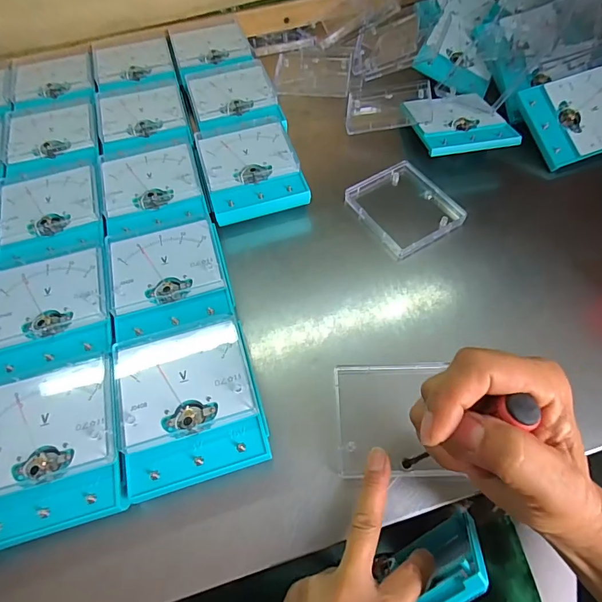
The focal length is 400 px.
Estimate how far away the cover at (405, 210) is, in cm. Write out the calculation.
Endpoints: (374, 174), (435, 241)
Actual span: about 9.6 cm
Span in the image = sqrt((435 - 374)^2 + (241 - 174)^2) = 91 px
Distance = focal length * actual span / span in the image = 400 * 9.6 / 91 = 42.2 cm
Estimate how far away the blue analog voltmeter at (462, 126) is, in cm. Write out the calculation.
Endpoints: (403, 104), (520, 143)
Actual span: about 14.0 cm
Span in the image = sqrt((520 - 403)^2 + (143 - 104)^2) = 123 px
Distance = focal length * actual span / span in the image = 400 * 14.0 / 123 = 45.5 cm
